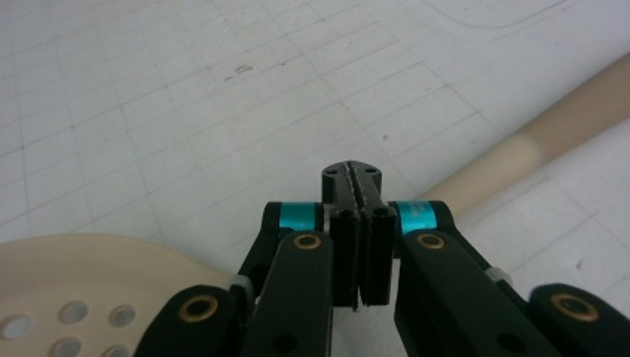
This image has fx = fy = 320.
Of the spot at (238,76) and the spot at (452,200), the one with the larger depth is the spot at (238,76).
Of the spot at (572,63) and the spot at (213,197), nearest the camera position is the spot at (213,197).
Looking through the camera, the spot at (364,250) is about 3 inches away.
